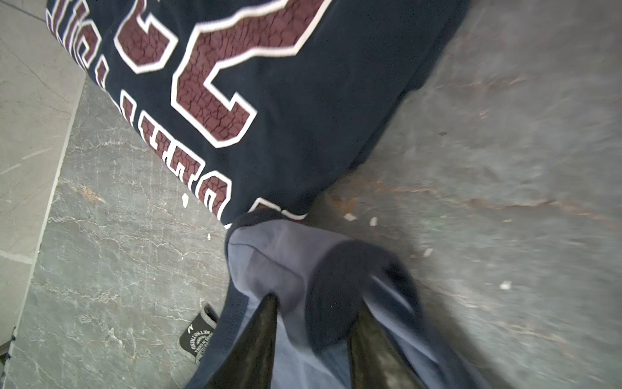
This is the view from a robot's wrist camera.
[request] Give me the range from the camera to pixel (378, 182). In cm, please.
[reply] It's about 13.3 cm away.
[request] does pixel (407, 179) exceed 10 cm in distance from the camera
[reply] Yes
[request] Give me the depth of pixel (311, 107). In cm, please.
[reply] 11.2 cm, roughly.
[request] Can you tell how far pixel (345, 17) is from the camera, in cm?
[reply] It's roughly 10.2 cm from the lens.
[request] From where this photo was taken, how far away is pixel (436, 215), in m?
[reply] 0.125 m or so.
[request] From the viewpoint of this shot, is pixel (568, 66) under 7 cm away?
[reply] No
